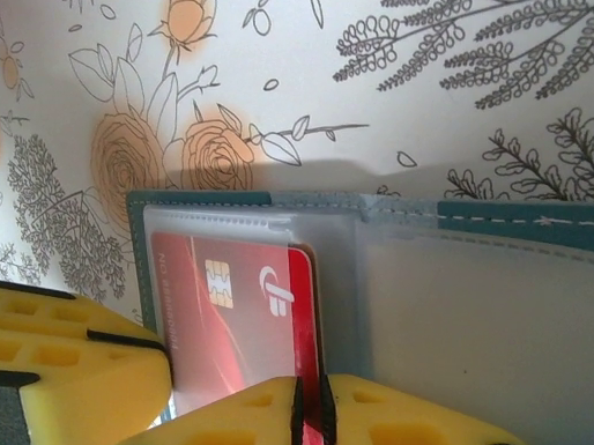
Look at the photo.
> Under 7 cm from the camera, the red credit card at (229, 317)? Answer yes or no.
no
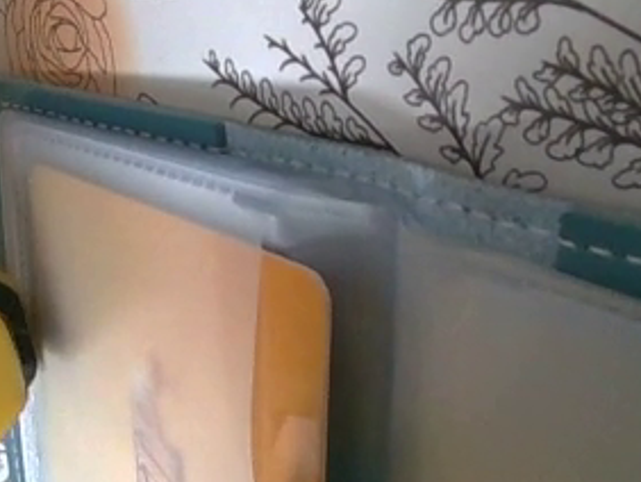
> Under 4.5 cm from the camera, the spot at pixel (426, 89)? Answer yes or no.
no
